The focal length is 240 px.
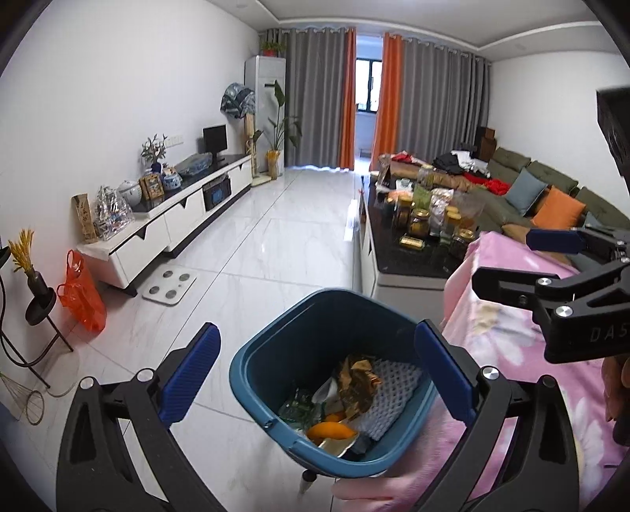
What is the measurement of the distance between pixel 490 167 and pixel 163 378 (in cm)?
387.2

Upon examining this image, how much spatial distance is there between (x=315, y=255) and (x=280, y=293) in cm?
48.1

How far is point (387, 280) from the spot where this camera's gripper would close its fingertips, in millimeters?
871

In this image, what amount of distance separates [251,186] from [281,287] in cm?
195.9

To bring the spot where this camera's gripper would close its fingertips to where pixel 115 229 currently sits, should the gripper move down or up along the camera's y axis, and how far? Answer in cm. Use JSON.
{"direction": "up", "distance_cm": 17.8}

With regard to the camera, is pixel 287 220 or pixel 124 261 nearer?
pixel 124 261

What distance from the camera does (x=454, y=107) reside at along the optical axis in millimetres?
2866

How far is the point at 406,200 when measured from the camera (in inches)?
49.99

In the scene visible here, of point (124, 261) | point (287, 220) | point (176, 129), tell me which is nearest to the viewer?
point (124, 261)

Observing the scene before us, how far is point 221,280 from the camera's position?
1516 mm

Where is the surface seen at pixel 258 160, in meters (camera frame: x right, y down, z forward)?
(-0.794, -1.264, 3.090)

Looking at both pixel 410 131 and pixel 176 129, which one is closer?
pixel 176 129

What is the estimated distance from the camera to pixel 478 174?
2.621 m

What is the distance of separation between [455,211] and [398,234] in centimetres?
35.0

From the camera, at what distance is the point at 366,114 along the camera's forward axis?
3.410m

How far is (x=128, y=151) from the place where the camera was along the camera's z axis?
46.85 inches

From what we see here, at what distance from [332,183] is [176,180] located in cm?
216.9

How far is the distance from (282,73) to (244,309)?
10.731ft

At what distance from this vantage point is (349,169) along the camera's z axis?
3.860 meters

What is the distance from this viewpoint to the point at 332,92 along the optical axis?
307.2 centimetres

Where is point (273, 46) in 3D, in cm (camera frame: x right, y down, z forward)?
(-64.5, -307.2, 258.3)

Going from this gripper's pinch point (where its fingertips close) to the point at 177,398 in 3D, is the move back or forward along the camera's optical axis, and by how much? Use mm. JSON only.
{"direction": "back", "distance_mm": 71}

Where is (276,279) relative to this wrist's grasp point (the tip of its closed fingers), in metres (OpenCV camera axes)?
(-0.260, 0.145, 1.419)

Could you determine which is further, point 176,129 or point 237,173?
point 237,173

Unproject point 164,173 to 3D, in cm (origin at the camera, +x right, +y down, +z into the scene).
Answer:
(-116.5, -60.7, 152.1)

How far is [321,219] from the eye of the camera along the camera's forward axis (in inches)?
91.62

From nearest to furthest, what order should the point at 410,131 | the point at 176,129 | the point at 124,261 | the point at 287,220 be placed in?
the point at 124,261 → the point at 176,129 → the point at 287,220 → the point at 410,131
